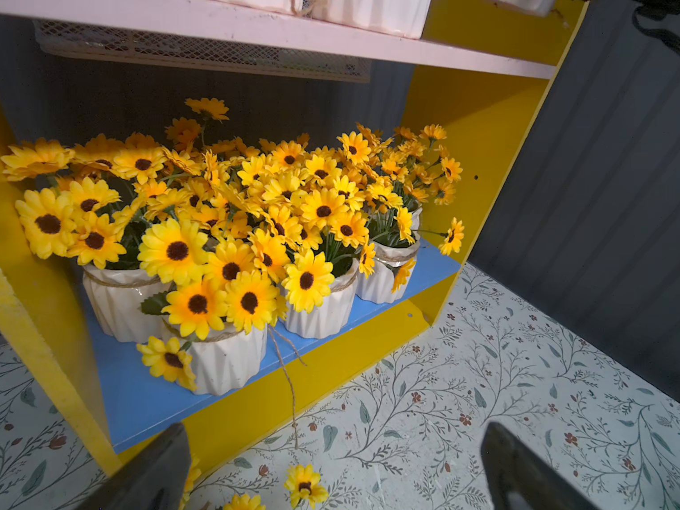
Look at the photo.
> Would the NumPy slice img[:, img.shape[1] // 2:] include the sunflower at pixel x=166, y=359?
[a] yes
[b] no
[b] no
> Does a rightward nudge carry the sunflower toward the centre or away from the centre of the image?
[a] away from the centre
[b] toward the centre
[b] toward the centre
